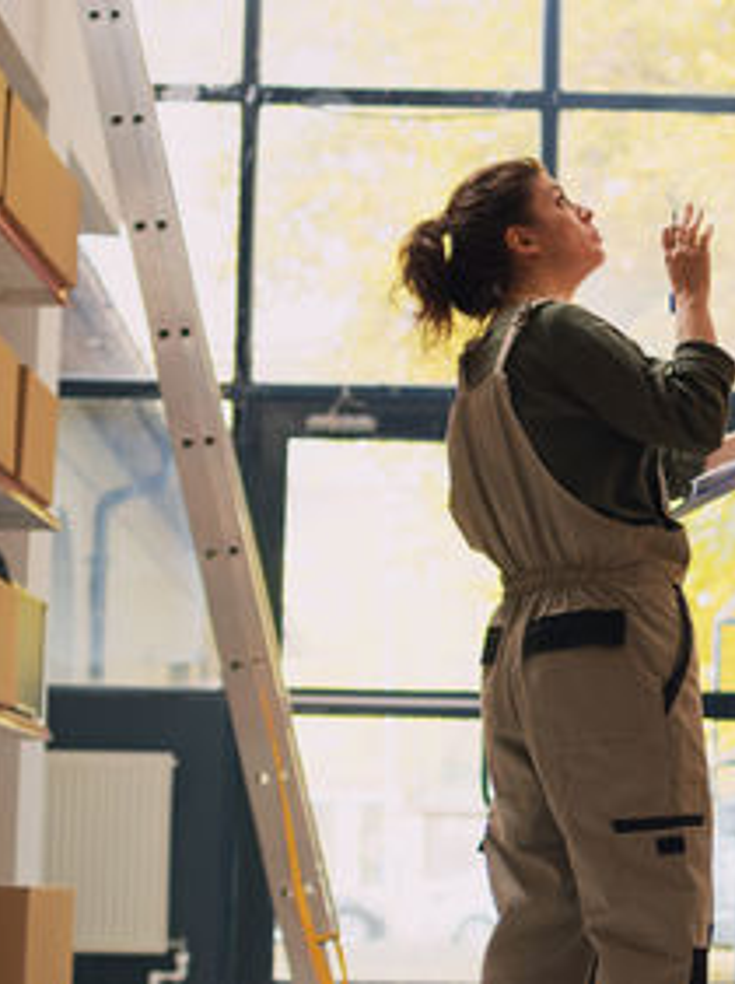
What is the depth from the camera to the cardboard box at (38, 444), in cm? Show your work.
Edges: (40, 376), (36, 500)
Real span across the view ≈ 22.9 cm
Span in pixels = √((40 − 36)² + (500 − 376)²) = 124 px
Focal length ≈ 2290 px
Depth = focal length × real span ÷ span in pixels = 2290 × 22.9 ÷ 124 = 422.9 cm
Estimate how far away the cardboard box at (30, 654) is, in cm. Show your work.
Edges: (34, 595), (30, 715)
Real span across the view ≈ 23.3 cm
Span in pixels = √((34 − 30)² + (715 − 595)²) = 120 px
Depth = focal length × real span ÷ span in pixels = 2290 × 23.3 ÷ 120 = 444.6 cm
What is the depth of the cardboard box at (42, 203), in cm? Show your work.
Edges: (12, 94), (70, 287)
Real span across the view ≈ 37.2 cm
Span in pixels = √((70 − 12)² + (287 − 94)²) = 202 px
Depth = focal length × real span ÷ span in pixels = 2290 × 37.2 ÷ 202 = 421.7 cm
